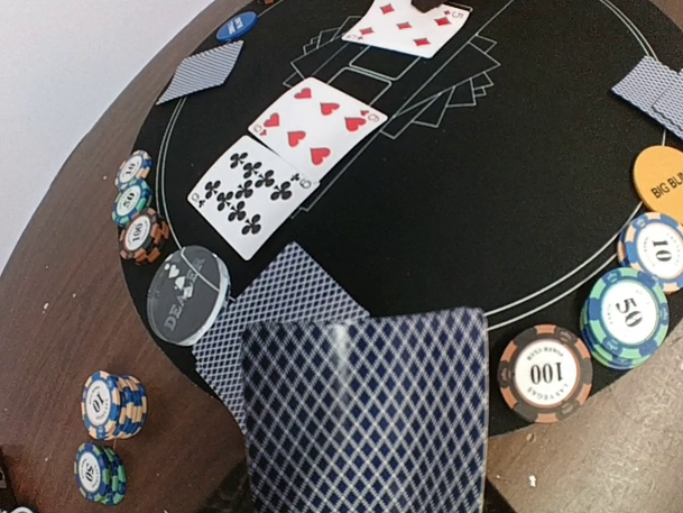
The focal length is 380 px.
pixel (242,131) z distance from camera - 26.1 centimetres
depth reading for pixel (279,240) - 20.8 centimetres
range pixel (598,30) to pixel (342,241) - 24.2 centimetres
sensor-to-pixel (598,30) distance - 19.6 centimetres
